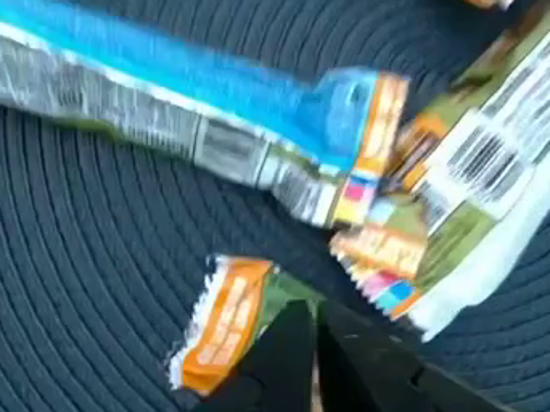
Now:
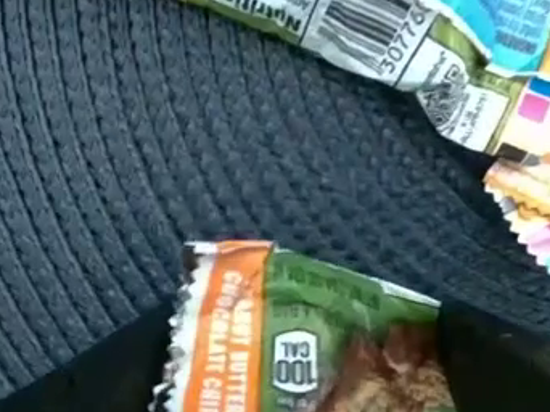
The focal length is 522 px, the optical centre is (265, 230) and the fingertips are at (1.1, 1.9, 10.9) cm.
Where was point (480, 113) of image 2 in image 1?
[318, 199]
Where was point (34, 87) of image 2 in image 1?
[11, 202]
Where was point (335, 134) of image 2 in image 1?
[227, 221]
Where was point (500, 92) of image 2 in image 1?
[331, 185]
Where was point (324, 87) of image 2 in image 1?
[215, 189]
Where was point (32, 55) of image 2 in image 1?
[10, 181]
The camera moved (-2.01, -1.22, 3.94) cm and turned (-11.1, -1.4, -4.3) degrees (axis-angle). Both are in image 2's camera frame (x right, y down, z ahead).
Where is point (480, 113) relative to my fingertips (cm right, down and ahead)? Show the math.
Match in image 1: (318, 199)
Lens distortion: small
Corrected for the turn = (318, 199) rotated by (11.1, 1.4, 4.3) degrees = (339, 100)
Disparity in x = 339 - 480 = -141 px
Pixels from centre = 339 - 265 = 74 px
Depth = (focal length × move right - pixels from centre × move ahead) / disparity = (522 × (-2.01) - 74 × 3.94) / (-141) = (-1049.22 - 291.56) / (-141) = -1340.78 / (-141) = 9.5 cm
Right of the camera = (x - centre x) × depth / focal length = (480 - 265) × 9.5 / 522 = 3.9 cm
Down from the camera = (y - centre y) × depth / focal length = (113 - 230) × 9.5 / 522 = -2.1 cm
From the fingertips = (right, down, depth) - fingertips = (3.9, -2.1, 9.5) - (1.1, 1.9, 10.9) = (2.8, -4.0, -1.4) cm
Between the fingers? no
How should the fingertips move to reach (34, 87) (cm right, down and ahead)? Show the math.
Match in image 1: (11, 202)
Lens distortion: small
Corrected for the turn = (11, 202) rotated by (11.1, 1.4, 4.3) degrees = (25, 80)
Disparity in x = 25 - 34 = -9 px, too small to triangulate
Depth ≈ 9.8 cm
Right of the camera = (x - centre x) × depth / focal length = (34 - 265) × 9.8 / 522 = -4.3 cm
Down from the camera = (y - centre y) × depth / focal length = (87 - 230) × 9.8 / 522 = -2.7 cm
From the fingertips = (right, down, depth) - fingertips = (-4.3, -2.7, 9.8) - (1.1, 1.9, 10.9) = (-5.4, -4.6, -1.1) cm
Between the fingers? no
